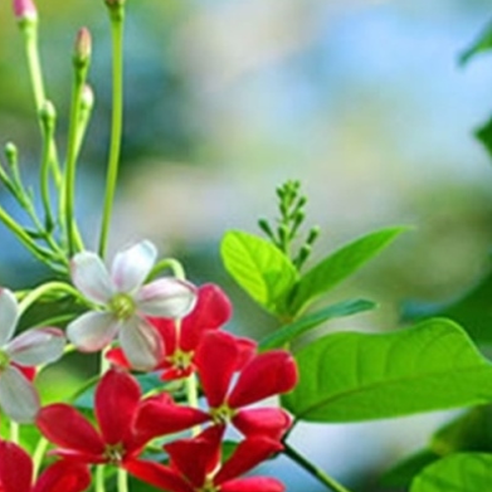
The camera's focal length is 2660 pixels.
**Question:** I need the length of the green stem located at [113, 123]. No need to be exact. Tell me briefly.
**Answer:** It measures roughly 6 cm.

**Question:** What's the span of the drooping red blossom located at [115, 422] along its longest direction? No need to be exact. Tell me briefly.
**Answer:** It's 4 cm long.

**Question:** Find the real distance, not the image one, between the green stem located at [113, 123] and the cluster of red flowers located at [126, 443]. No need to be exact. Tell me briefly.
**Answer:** That's roughly 9 cm.

